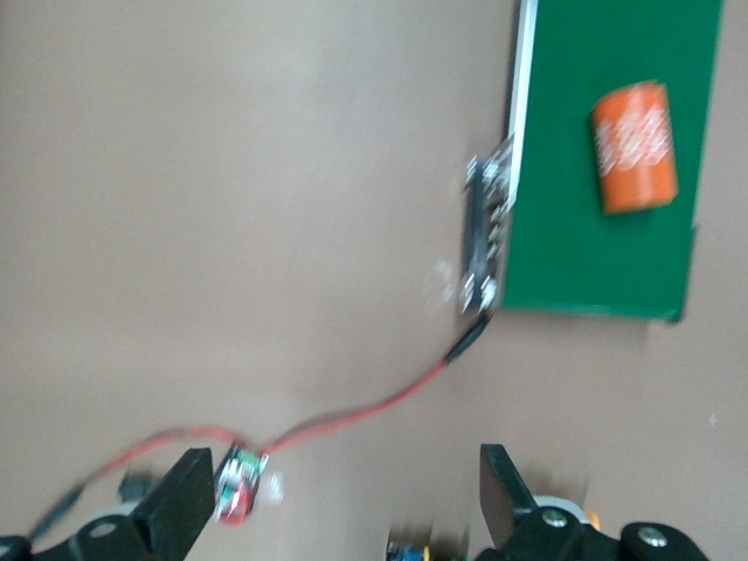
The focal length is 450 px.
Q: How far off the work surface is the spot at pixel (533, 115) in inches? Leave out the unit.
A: 2.7
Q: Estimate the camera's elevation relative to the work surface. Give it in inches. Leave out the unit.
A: 16.1
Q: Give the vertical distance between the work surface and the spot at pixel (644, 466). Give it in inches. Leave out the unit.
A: 0.0
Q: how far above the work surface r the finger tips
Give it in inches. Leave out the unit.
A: 9.7
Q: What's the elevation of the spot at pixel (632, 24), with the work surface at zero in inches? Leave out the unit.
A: 2.7
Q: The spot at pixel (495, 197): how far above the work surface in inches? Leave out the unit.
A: 1.8
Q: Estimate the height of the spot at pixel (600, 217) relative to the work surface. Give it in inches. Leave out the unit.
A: 2.6
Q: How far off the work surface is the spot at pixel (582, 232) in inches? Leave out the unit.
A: 2.6
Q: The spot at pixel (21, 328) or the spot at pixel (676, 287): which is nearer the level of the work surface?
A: spot at pixel (21, 328)
